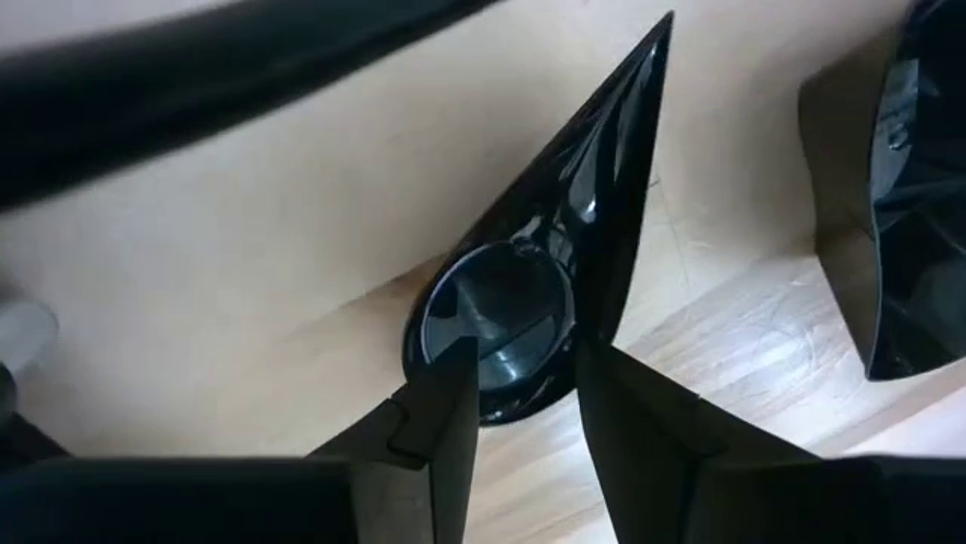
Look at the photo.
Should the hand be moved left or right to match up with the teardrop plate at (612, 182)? right
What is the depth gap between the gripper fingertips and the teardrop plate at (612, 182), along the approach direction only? roughly 1.2 cm
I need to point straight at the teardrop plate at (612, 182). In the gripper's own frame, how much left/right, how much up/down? 1.7 cm right; 3.8 cm up
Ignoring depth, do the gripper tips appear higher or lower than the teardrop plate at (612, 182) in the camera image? lower
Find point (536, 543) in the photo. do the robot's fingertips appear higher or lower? higher
